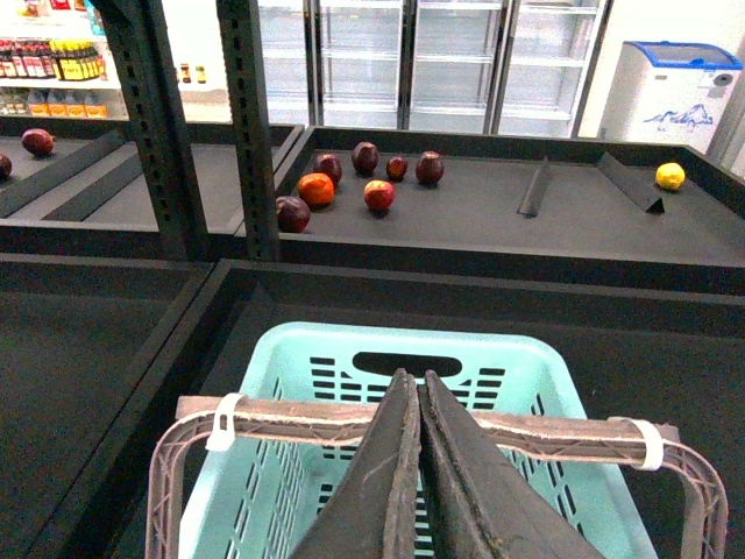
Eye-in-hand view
**What does the apple at pixel (x=378, y=191) measure across? In cm, please. Number only.**
7.7

**For this image, determine the depth of the apple at pixel (x=378, y=191). In cm, please. Number only.**
112.8

